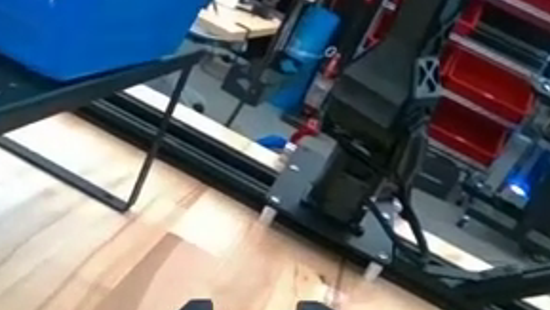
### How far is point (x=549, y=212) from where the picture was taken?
I'd estimate 3.685 m.

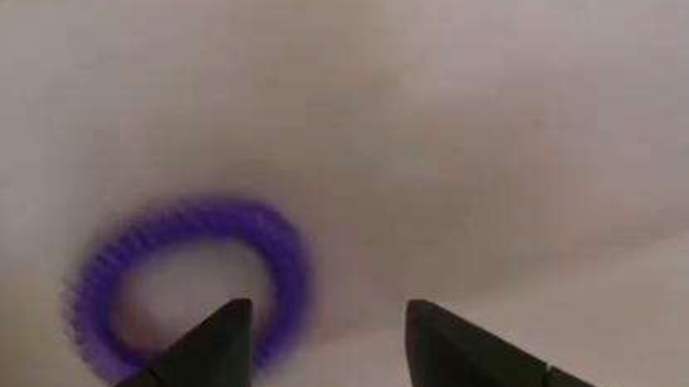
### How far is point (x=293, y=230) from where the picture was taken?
I'd estimate 0.116 m.

